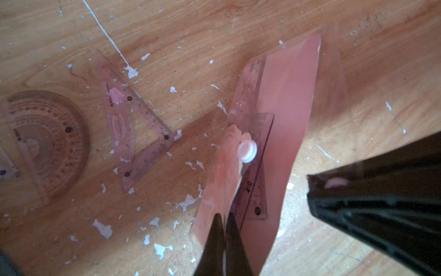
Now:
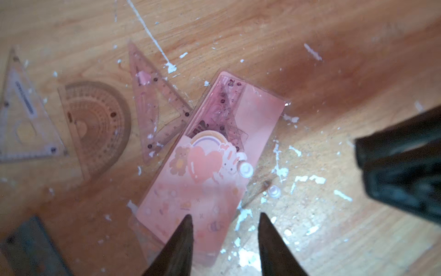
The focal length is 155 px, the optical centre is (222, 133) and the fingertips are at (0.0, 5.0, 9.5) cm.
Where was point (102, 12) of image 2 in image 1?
[43, 4]
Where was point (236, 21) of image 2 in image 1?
[204, 14]
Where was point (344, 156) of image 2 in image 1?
[313, 160]
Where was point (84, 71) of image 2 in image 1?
[29, 80]
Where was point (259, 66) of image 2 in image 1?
[230, 68]
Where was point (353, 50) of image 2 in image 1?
[330, 46]
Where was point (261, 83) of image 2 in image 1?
[232, 87]
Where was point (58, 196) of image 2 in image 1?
[15, 221]
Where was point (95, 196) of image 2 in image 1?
[57, 218]
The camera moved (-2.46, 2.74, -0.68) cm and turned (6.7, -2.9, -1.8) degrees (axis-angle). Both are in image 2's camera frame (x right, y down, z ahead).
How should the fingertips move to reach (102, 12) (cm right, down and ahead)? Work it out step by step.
In image 1: (43, 4)
Lens distortion: small
With the camera's turn undone = (43, 4) rotated by (-6.7, 2.9, 1.8) degrees = (77, 33)
Parallax in x = 77 - 102 = -25 px
Pixels from centre = 77 - 222 = -145 px
Depth = (focal length × move right - pixels from centre × move ahead) / parallax = (155 × (-2.46) - (-145) × (-0.68)) / (-25) = (-381.3 - 98.6) / (-25) = -479.9 / (-25) = 19.2 cm
Right of the camera ≈ -15.1 cm
Down from the camera ≈ -14.1 cm
From the fingertips = (right, down, depth) - fingertips = (-15.1, -14.1, 19.2) - (0.0, 5.0, 9.5) = (-15.1, -19.1, 9.7) cm
Between the fingers? no
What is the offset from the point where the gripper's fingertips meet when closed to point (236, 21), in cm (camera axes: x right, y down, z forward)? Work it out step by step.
In image 1: (204, 14)
Lens distortion: small
With the camera's turn undone = (204, 14) rotated by (-6.7, 2.9, 1.8) degrees = (216, 41)
Parallax in x = 216 - 236 = -20 px
Pixels from centre = 216 - 222 = -6 px
Depth = (focal length × move right - pixels from centre × move ahead) / parallax = (155 × (-2.46) - (-6) × (-0.68)) / (-20) = (-381.3 - 4.08) / (-20) = -385.38 / (-20) = 19.3 cm
Right of the camera ≈ 1.6 cm
Down from the camera ≈ -13.2 cm
From the fingertips = (right, down, depth) - fingertips = (1.6, -13.2, 19.3) - (0.0, 5.0, 9.5) = (1.6, -18.2, 9.8) cm
Between the fingers? no
